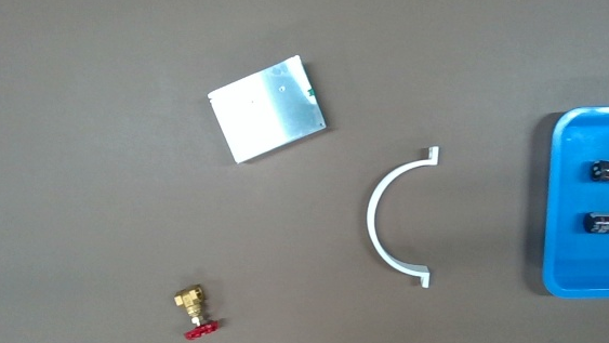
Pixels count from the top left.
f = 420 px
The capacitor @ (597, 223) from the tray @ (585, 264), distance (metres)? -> 0.073 metres.
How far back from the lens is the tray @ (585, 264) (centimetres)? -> 61.1 centimetres.
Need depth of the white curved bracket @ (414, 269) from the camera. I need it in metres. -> 0.601 metres.
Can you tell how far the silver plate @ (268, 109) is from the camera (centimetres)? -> 55.2 centimetres.
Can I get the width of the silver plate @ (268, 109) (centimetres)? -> 13.0 centimetres.
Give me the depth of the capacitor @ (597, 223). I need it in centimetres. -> 57.1 centimetres.
